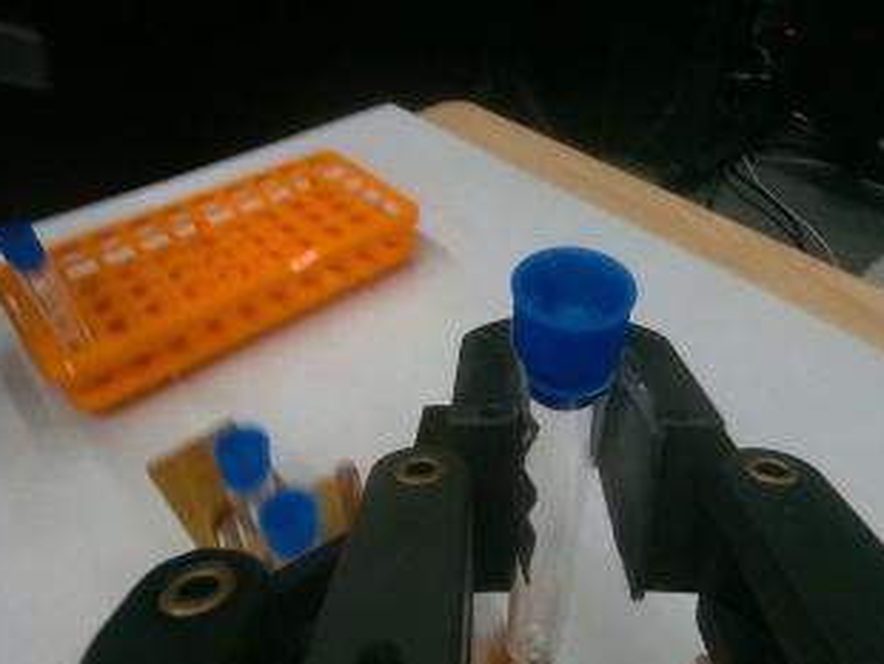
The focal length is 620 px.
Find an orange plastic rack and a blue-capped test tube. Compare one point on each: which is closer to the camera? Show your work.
Orange plastic rack: pixel (195, 275), depth ≈ 37.5 cm
Blue-capped test tube: pixel (18, 243), depth ≈ 27.8 cm
Depths: 27.8 < 37.5
Closer: blue-capped test tube
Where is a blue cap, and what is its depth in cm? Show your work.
Position in the image: (571, 283)
Edges: (573, 249), (573, 406)
Size in the image = 406 - 249 = 157 px
Actual size ≈ 1.9 cm
Distance = focal length · actual size / size in the image = 620 · 1.9 / 157 = 7.5 cm
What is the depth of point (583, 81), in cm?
161.1
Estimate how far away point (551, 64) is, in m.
1.617
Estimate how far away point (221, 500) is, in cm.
21.9
